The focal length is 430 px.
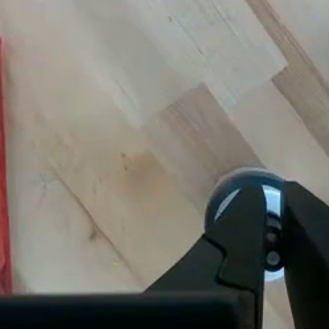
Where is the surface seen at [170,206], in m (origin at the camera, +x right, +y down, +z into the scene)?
(0.004, 0.022, 0.232)

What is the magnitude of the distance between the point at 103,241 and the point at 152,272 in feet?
0.101

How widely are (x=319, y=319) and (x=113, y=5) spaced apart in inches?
7.46

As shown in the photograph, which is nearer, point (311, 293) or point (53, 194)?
point (311, 293)

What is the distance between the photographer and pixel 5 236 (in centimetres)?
22.2

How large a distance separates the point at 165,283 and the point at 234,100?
173 millimetres

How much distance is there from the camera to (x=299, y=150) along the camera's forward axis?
0.228 meters

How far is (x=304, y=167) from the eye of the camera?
22.9cm

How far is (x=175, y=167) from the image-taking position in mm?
229

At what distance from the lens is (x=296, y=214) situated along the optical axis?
0.082 metres

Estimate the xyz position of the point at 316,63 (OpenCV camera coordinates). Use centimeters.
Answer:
(8.2, -5.4, 22.1)

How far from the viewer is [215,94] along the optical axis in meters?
0.224

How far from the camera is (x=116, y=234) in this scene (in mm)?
234

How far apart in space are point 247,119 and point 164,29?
64mm

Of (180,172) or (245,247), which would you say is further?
(180,172)

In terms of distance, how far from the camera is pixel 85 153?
9.00 inches

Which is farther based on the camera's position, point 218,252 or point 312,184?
point 312,184

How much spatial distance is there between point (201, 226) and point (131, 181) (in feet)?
0.145

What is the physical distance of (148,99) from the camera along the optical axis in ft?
0.738

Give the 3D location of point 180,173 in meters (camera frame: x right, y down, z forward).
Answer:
(0.009, 0.005, 0.230)
